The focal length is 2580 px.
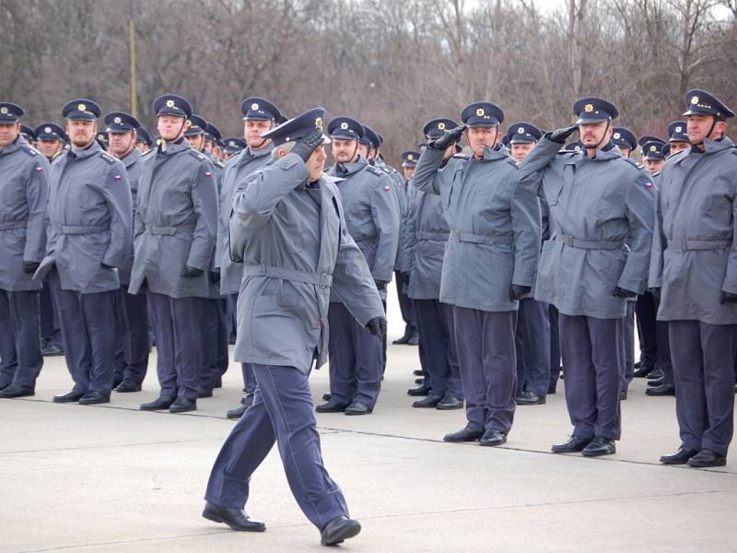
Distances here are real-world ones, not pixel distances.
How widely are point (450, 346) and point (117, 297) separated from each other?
3.33 m

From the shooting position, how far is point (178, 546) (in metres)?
11.6

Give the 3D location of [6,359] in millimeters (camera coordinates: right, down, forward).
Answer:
(-3110, 717, 22220)

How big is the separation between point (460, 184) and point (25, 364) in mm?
5581

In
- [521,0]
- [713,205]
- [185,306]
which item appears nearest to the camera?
[713,205]

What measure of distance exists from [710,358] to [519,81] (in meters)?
60.4

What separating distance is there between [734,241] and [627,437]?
2985 millimetres

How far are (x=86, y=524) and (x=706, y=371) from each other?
4.77 metres

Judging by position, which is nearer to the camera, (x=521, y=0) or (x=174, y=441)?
(x=174, y=441)

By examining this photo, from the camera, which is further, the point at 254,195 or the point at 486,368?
the point at 486,368

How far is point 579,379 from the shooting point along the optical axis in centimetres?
1643

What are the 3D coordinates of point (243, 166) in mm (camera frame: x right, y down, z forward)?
(-944, -832, 19534)

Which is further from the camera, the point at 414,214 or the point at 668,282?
the point at 414,214

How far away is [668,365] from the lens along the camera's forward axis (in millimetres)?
22723

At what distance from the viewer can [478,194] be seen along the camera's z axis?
1725 centimetres

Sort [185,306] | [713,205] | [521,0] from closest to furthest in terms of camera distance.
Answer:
[713,205]
[185,306]
[521,0]

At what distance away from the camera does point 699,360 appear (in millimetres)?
15829

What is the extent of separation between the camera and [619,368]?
1627 centimetres

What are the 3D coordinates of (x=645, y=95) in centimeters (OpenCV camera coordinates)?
(598, -391, 5582)

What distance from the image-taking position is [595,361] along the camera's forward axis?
1623cm

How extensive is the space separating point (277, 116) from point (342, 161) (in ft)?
4.24

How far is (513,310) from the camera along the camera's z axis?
17322 mm

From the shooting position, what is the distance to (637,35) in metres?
59.8
